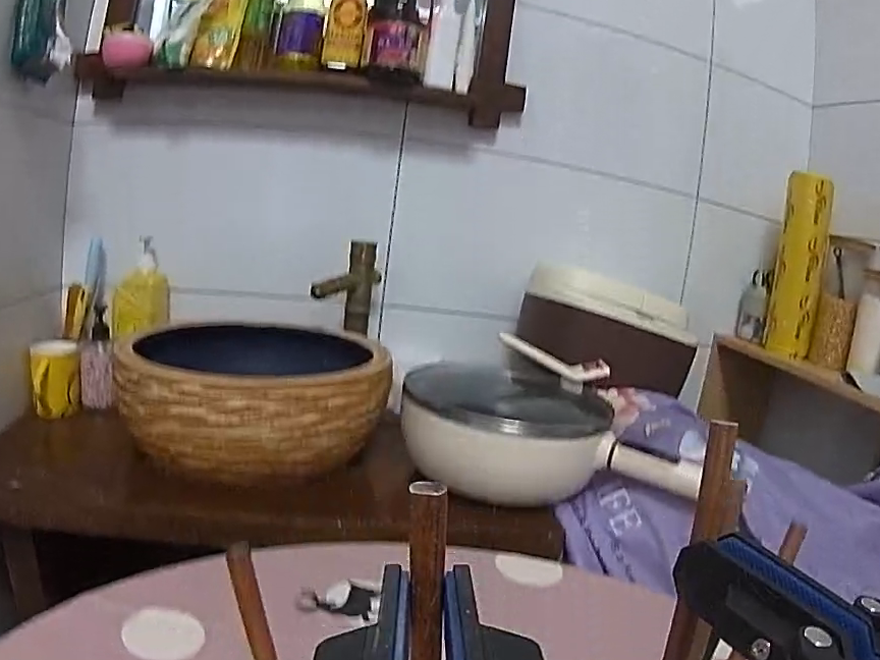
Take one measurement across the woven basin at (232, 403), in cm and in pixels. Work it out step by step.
True span ≈ 33.0 cm
Edge pixels: (117, 397), (381, 411)
Apparent span = sqrt((381 - 117)^2 + (411 - 397)^2) = 264 px
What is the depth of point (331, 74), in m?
0.868
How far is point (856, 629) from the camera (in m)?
0.115
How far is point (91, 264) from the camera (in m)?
0.956
